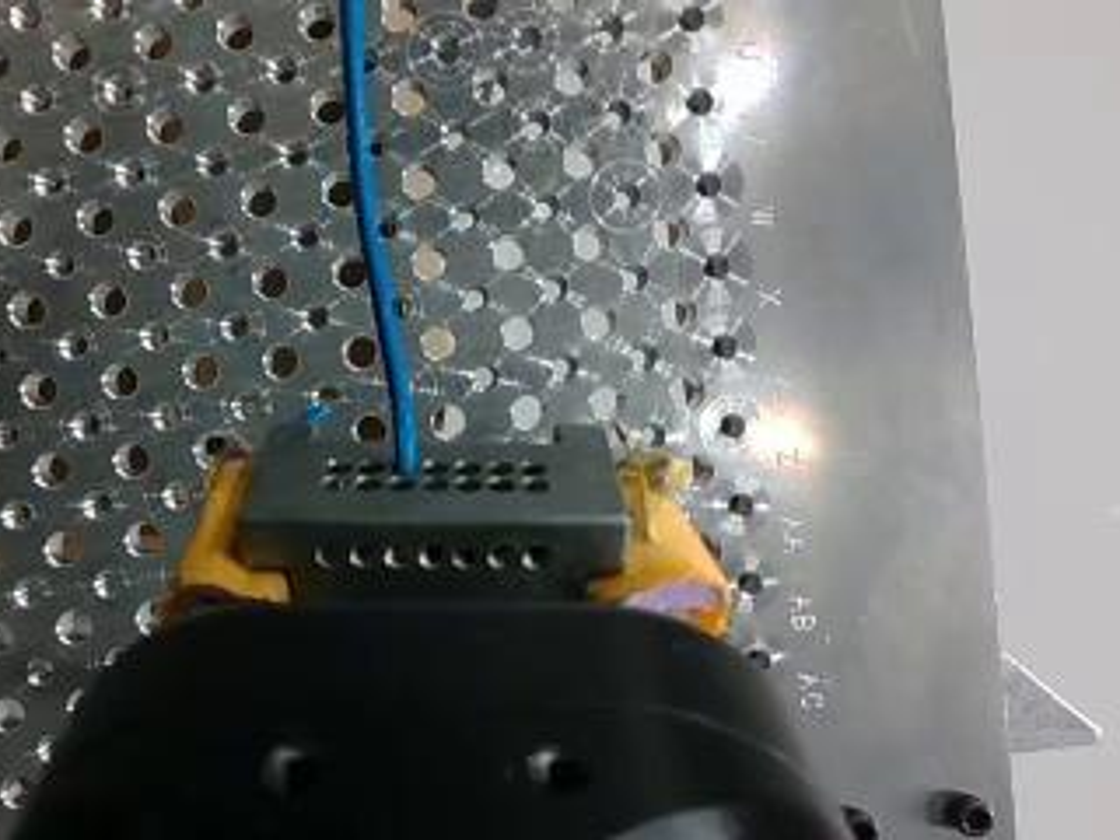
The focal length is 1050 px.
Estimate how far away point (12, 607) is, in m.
0.278
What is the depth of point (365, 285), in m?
0.272
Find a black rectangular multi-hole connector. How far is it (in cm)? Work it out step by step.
Location: (502, 526)
Endpoints: (243, 514), (624, 514)
Apparent size = 624 − 243 = 381 px
Real size ≈ 4.3 cm
Distance = focal length × real size / apparent size = 1050 × 4.3 / 381 = 11.9 cm
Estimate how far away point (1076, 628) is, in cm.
29.3
